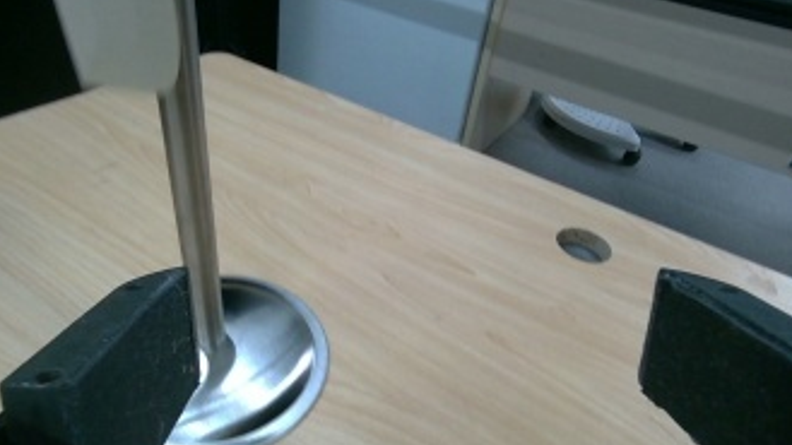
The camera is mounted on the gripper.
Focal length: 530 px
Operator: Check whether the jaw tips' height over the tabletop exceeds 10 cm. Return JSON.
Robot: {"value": true}
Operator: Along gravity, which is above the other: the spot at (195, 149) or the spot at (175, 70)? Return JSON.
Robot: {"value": "spot at (175, 70)"}
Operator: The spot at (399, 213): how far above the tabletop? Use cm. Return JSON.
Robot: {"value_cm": 0.0}
